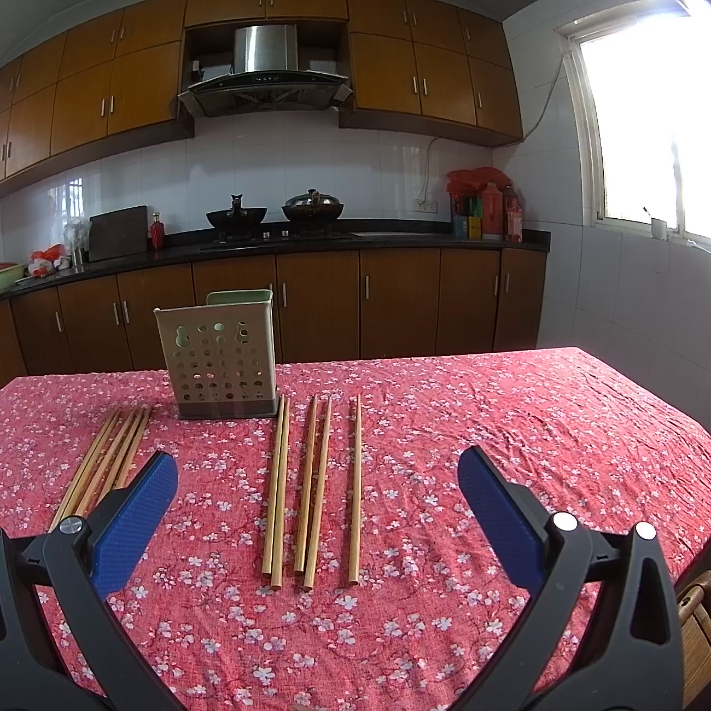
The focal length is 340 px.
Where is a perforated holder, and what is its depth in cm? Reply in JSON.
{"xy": [220, 344], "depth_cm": 36.2}
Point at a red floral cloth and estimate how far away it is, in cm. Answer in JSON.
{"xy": [599, 448], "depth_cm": 28.5}
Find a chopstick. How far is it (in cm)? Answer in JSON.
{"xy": [323, 453], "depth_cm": 32.9}
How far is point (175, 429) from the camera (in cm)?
37.7
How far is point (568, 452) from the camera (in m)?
0.292
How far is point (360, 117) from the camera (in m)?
1.530
